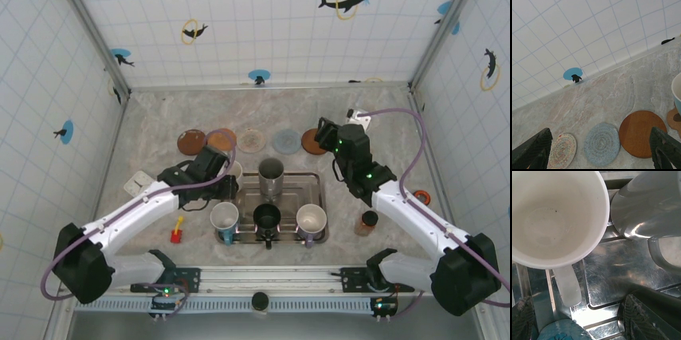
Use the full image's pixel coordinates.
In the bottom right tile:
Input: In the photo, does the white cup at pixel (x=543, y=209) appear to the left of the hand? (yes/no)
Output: yes
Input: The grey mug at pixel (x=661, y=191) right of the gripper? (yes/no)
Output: yes
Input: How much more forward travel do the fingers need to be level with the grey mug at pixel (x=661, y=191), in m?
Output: approximately 0.067 m
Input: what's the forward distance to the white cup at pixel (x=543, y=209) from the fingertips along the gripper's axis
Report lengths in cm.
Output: approximately 12.0 cm
